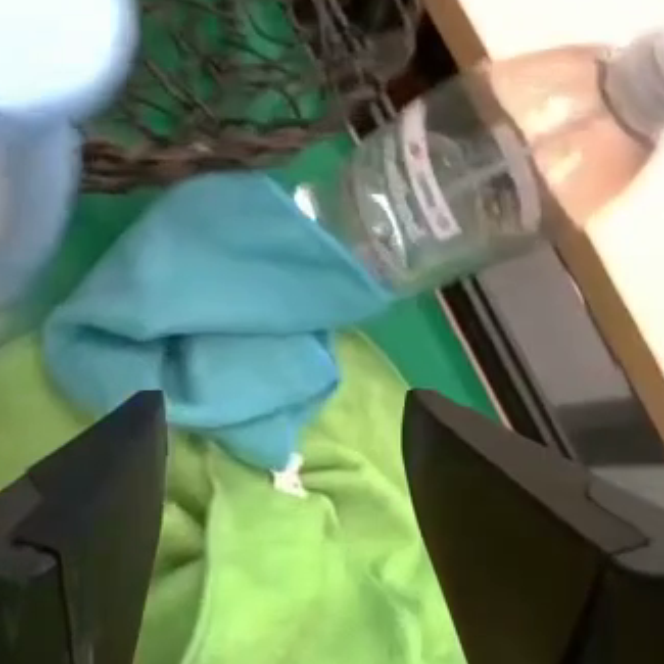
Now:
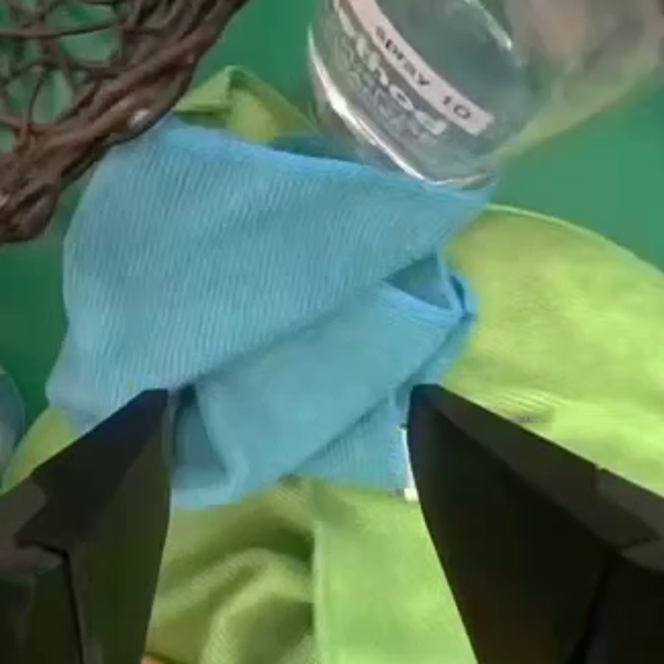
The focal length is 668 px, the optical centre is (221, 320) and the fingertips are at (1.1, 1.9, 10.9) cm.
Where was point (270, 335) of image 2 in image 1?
[260, 327]
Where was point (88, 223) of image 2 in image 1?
[182, 201]
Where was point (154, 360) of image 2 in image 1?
[179, 306]
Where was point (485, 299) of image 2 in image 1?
[342, 382]
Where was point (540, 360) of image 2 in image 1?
[353, 442]
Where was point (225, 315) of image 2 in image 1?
[235, 301]
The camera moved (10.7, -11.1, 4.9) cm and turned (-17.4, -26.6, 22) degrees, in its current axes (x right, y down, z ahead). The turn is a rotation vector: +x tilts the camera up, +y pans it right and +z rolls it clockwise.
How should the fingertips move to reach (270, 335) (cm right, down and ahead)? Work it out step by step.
Match in image 1: (260, 327)
Lens distortion: small
Corrected for the turn = (260, 327) rotated by (17.4, 26.6, -22) degrees = (566, 17)
Shift in y = 17 − 335 = -318 px
Pixels from centre = 17 − 320 = -303 px
Depth = (focal length × move down − pixels from centre × move ahead) ÷ shift = (668 × (-11.1) − (-303) × 4.9) ÷ (-318) = (-7414.8 − (-1484.7)) ÷ (-318) = -5930.1 ÷ (-318) = 18.6 cm
Right of the camera = (x − centre x) × depth ÷ focal length = (270 − 221) × 18.6 ÷ 668 = 1.4 cm
Down from the camera = (y − centre y) × depth ÷ focal length = (335 − 320) × 18.6 ÷ 668 = 0.4 cm
From the fingertips = (right, down, depth) − fingertips = (1.4, 0.4, 18.6) − (1.1, 1.9, 10.9) = (0.3, -1.5, 7.7) cm
If I closed now, would that point be between the fingertips? no
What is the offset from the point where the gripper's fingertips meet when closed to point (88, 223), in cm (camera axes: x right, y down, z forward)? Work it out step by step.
Match in image 1: (182, 201)
Lens distortion: small
Corrected for the turn = (182, 201) rotated by (17.4, 26.6, -22) degrees = (419, -81)
Shift in x = 419 − 88 = 331 px
Pixels from centre = 419 − 221 = 198 px
Depth = (focal length × move right − pixels from centre × move ahead) ÷ shift = (668 × 10.7 − 198 × 4.9) ÷ 331 = (7147.6 − 970.2) ÷ 331 = 6177.4 ÷ 331 = 18.7 cm
Right of the camera = (x − centre x) × depth ÷ focal length = (88 − 221) × 18.7 ÷ 668 = -3.7 cm
Down from the camera = (y − centre y) × depth ÷ focal length = (223 − 320) × 18.7 ÷ 668 = -2.7 cm
From the fingertips = (right, down, depth) − fingertips = (-3.7, -2.7, 18.7) − (1.1, 1.9, 10.9) = (-4.8, -4.6, 7.8) cm
If I closed now, would that point be between the fingertips? no
